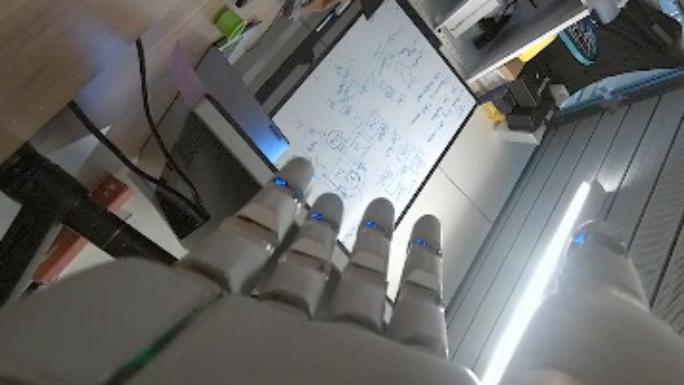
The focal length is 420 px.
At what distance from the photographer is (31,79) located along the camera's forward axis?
38.3cm

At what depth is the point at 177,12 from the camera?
1.997 feet

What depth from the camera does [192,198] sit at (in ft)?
2.502

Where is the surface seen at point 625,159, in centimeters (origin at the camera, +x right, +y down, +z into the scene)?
(140.7, -15.7, 187.2)

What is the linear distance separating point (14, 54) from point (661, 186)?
204.7 cm

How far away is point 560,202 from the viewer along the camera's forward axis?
2.085 meters

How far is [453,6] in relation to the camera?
213.3 centimetres

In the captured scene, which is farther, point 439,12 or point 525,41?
point 439,12

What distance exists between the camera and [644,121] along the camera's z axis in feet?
6.299

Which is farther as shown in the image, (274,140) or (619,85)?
(619,85)

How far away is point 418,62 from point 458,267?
1.076 meters

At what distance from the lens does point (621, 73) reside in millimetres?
1956

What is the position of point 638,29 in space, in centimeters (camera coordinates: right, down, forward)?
(136.2, -70.1, 174.8)

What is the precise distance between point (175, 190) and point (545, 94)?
2.104 m

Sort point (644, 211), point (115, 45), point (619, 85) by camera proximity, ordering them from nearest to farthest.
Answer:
point (115, 45), point (644, 211), point (619, 85)

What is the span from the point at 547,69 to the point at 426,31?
715 mm

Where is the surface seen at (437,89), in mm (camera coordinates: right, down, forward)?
(508, -494, 2172)

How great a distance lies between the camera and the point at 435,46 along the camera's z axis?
7.133 ft

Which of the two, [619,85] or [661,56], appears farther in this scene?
[619,85]

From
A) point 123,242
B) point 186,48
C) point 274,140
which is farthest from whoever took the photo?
point 274,140

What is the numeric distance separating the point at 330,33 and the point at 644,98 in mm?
1668

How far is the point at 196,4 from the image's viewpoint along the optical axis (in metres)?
0.659

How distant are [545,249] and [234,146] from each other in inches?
73.60
